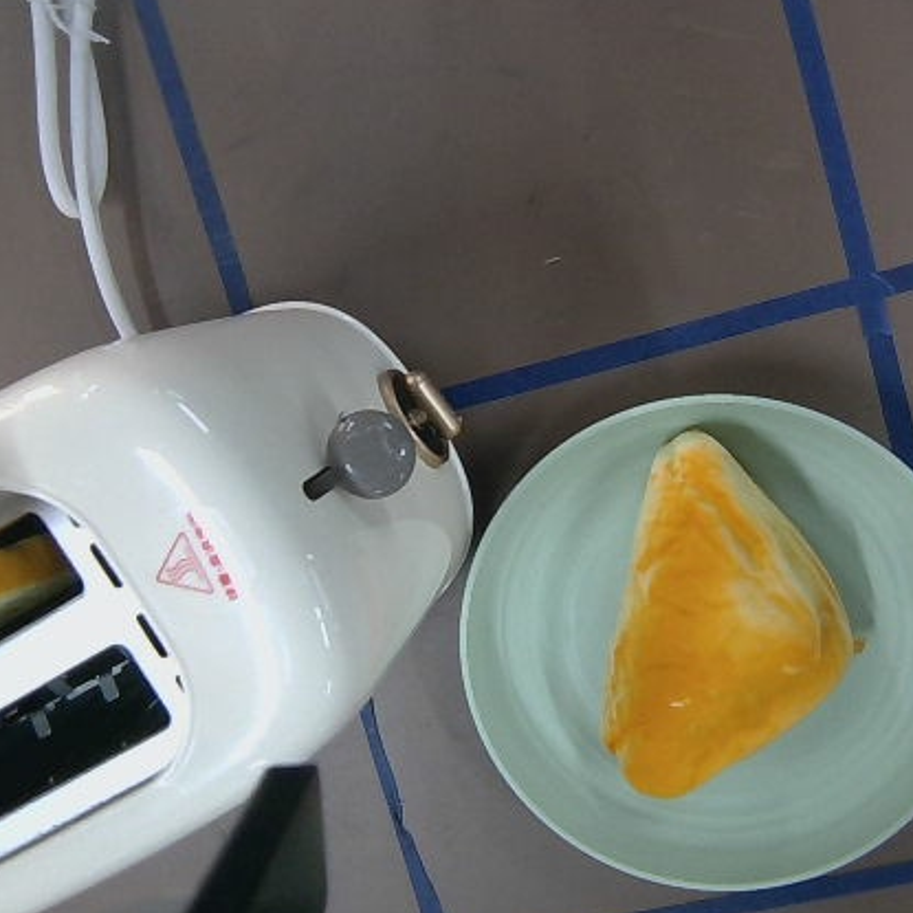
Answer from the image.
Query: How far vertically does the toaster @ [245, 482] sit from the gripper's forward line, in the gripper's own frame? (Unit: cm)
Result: 2.9 centimetres up.
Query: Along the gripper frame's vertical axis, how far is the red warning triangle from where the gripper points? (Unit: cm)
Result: 0.7 centimetres up.
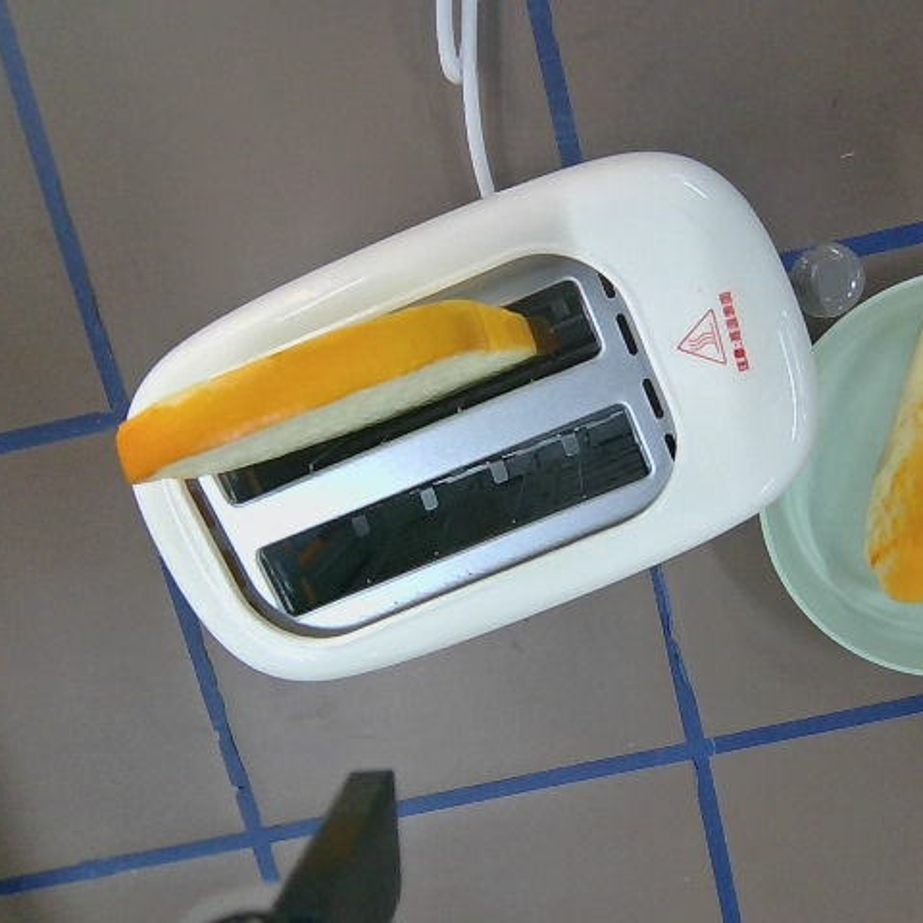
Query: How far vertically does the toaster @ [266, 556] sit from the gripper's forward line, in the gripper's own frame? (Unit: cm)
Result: 1.1 centimetres up.
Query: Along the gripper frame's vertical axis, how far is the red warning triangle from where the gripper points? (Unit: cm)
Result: 8.0 centimetres up.
